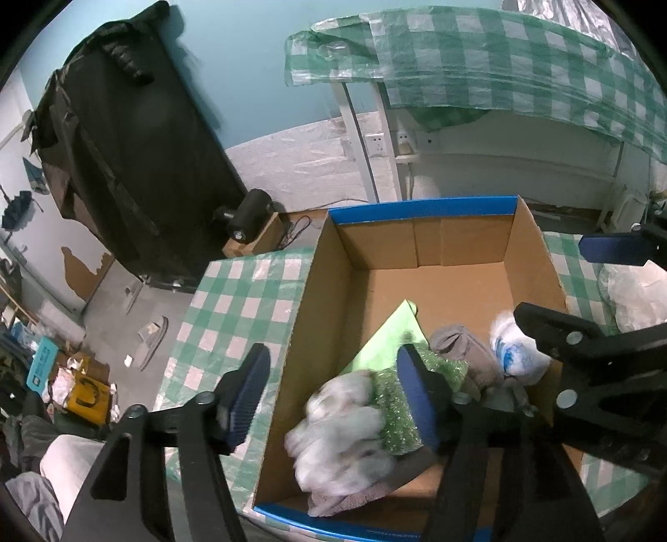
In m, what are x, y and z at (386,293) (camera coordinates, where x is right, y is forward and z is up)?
(0.068, 0.319, -0.017)

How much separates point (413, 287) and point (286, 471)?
0.25 meters

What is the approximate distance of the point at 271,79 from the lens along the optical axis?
0.61m

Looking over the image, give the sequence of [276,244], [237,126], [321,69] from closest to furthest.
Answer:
[321,69] < [237,126] < [276,244]

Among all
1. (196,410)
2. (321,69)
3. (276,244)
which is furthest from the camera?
(276,244)

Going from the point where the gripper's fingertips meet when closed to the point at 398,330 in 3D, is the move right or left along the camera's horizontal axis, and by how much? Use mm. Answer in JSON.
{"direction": "right", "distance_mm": 74}

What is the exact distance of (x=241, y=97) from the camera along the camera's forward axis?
67.5 centimetres

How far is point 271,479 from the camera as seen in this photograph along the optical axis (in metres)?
0.14

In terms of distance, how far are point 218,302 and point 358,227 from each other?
0.27m

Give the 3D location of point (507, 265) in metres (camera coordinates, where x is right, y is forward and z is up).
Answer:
(0.220, 0.268, 0.019)

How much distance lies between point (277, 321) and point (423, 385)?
289mm

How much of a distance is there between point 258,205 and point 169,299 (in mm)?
655

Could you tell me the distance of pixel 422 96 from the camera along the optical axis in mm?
272

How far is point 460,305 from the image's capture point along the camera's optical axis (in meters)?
0.28

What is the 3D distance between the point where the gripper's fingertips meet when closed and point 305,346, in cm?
8.9

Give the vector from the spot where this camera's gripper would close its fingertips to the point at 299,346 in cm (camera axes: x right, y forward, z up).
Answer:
(-2.7, 7.4, -2.0)

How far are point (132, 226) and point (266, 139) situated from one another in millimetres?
578

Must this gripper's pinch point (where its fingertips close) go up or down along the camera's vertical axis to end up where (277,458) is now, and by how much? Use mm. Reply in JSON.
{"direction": "down", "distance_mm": 100}

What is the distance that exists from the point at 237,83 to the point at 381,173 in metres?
0.60

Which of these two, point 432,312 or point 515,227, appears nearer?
point 515,227

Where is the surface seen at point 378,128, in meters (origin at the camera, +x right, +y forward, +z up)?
(0.143, 0.692, 0.475)

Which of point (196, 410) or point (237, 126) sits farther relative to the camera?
point (237, 126)

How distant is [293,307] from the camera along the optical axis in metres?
0.35

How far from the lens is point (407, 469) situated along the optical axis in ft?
0.43

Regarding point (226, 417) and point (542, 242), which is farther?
point (542, 242)

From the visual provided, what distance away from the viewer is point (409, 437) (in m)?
0.14

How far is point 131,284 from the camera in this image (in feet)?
4.03
